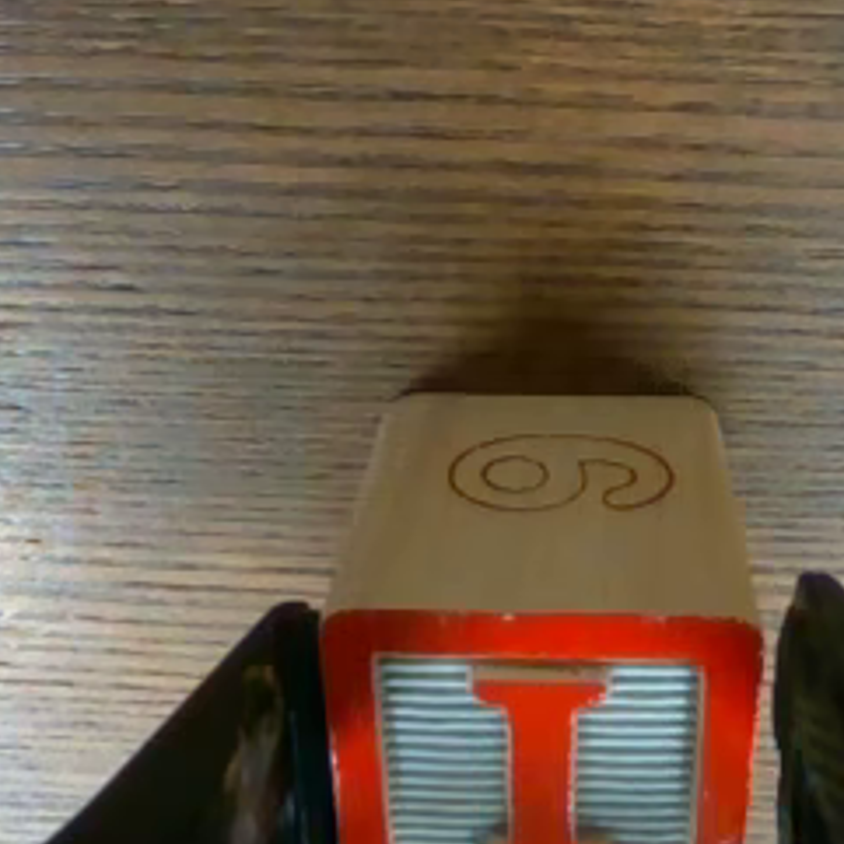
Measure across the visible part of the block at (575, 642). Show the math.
Actual size ~ 3.0 cm
Edges: (323, 642), (761, 642)
Apparent size = 761 - 323 = 438 px
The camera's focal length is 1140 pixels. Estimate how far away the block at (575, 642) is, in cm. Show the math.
Distance = focal length * actual size / apparent size = 1140 * 3.0 / 438 = 7.8 cm
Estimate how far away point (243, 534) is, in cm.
11.2
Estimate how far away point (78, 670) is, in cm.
12.0
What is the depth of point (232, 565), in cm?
11.3
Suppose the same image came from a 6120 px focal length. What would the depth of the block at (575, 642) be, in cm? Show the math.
Distance = focal length * actual size / apparent size = 6120 * 3.0 / 438 = 41.9 cm
